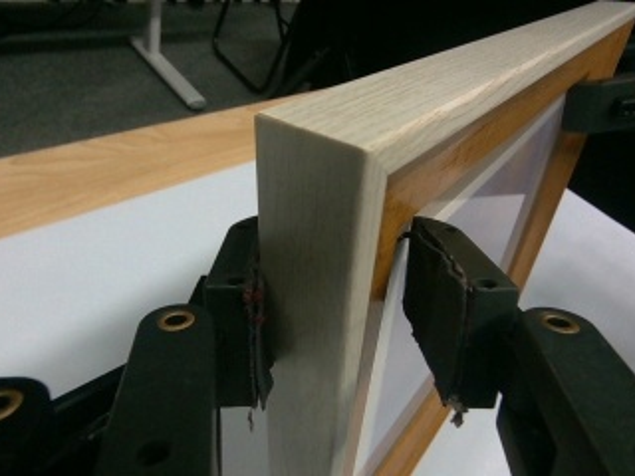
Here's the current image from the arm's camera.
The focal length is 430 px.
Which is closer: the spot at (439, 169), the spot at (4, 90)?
spot at (439, 169)

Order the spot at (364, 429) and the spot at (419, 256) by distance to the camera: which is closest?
spot at (419, 256)

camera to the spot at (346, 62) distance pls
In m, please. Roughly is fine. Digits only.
1.49

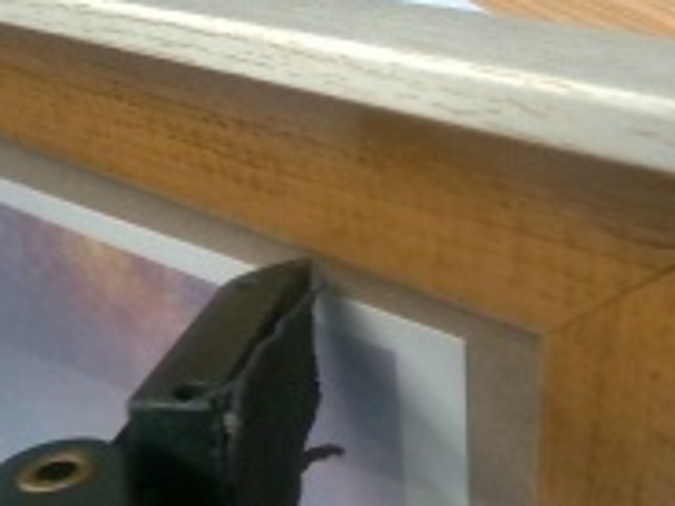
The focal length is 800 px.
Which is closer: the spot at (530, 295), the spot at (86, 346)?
spot at (530, 295)

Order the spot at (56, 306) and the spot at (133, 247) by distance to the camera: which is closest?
spot at (133, 247)

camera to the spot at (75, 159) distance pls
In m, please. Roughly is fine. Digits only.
0.12

